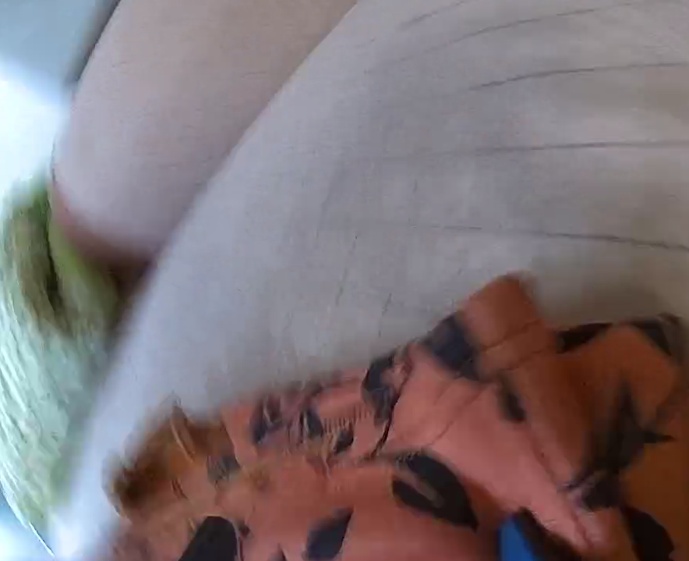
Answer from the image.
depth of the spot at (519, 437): 9.4 cm.
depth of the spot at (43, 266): 62.2 cm.
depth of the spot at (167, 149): 51.7 cm.
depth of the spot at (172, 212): 57.0 cm.
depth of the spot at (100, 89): 50.0 cm.
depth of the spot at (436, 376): 12.0 cm.
